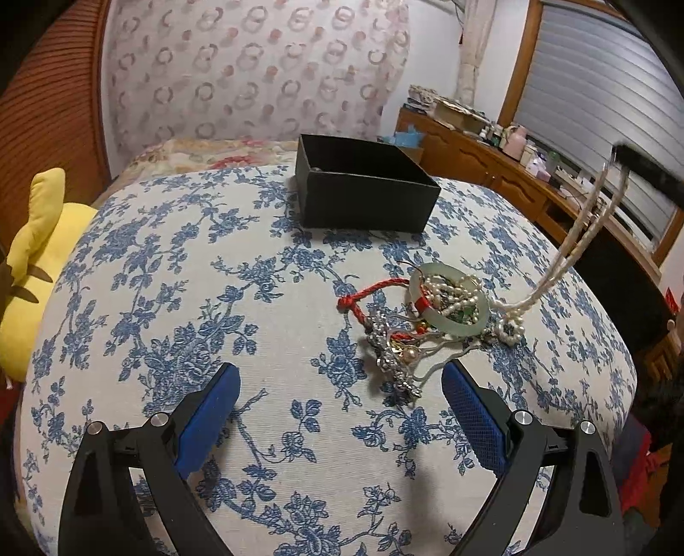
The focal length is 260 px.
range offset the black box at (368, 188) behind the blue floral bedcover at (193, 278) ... 0.04 m.
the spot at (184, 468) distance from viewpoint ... 0.06 m.
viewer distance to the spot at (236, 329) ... 0.15 m.
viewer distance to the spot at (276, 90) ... 1.48 m.
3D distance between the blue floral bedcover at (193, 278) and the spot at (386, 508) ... 0.19 m.
